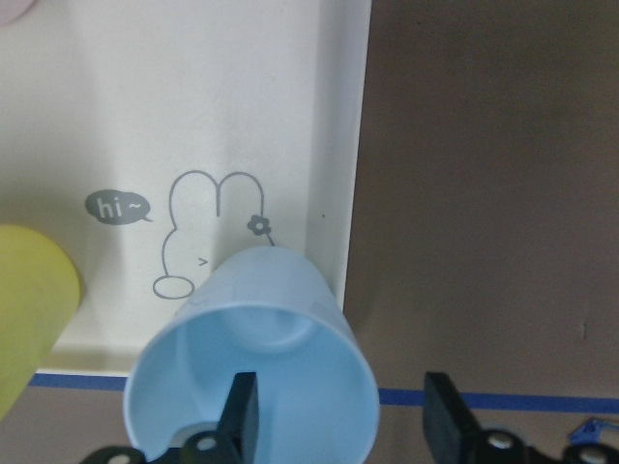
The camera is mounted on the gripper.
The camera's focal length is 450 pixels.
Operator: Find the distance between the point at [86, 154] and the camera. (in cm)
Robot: 19.3
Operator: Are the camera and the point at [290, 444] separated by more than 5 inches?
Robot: Yes.
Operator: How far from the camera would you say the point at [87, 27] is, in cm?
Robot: 17.8
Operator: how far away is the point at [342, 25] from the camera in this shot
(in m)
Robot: 0.180
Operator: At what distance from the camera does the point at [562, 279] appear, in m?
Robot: 0.219
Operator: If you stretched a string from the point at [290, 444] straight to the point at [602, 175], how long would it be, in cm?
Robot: 17.9
